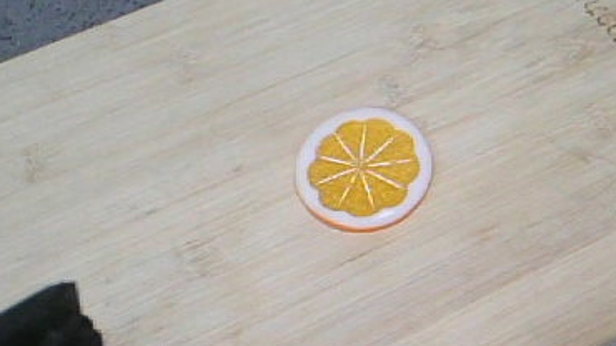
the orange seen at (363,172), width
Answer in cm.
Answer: about 5.5 centimetres
